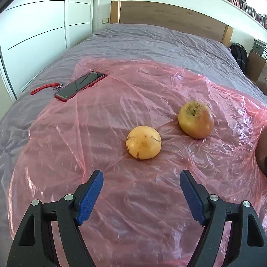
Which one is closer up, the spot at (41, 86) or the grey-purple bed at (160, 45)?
The spot at (41, 86) is closest.

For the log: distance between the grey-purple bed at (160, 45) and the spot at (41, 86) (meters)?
Looks like 0.730 m.

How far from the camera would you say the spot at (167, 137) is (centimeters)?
Around 21.2 cm.

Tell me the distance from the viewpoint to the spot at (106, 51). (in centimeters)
Approximately 51.3 cm.

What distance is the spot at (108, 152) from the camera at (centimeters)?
18.7 cm, roughly.

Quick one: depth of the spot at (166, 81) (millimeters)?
It's roughly 299 mm from the lens.

